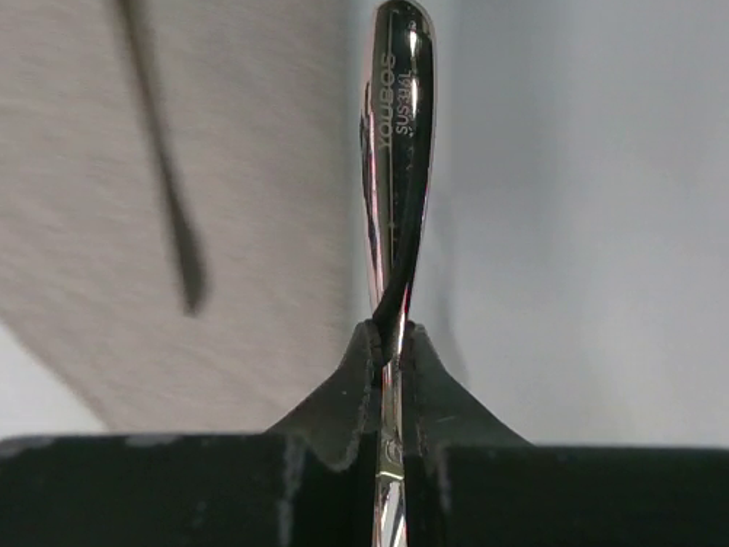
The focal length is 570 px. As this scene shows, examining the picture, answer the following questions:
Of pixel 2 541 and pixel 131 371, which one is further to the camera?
pixel 131 371

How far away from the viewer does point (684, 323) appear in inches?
6.48

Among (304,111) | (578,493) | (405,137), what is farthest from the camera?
(304,111)

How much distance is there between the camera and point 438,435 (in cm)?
7.8

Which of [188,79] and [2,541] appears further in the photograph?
[188,79]

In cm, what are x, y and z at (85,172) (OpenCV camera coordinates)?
(-11.5, -4.2, 24.1)

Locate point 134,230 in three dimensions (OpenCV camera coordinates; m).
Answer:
(-0.097, -0.018, 0.245)

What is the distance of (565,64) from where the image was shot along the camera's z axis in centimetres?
14.6

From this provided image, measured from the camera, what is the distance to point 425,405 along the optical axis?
0.297ft

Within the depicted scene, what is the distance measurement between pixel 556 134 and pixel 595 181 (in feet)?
0.057

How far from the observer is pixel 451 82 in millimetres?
160

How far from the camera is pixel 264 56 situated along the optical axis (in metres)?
0.180

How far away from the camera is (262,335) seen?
0.795 ft

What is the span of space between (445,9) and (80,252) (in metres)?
0.201

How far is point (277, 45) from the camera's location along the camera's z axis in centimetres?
17.6

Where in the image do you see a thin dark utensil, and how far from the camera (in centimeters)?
(147, 108), 21.1 centimeters

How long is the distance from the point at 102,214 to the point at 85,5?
84 mm

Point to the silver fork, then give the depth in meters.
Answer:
[403,121], 0.114 meters

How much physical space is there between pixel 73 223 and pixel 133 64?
0.090m
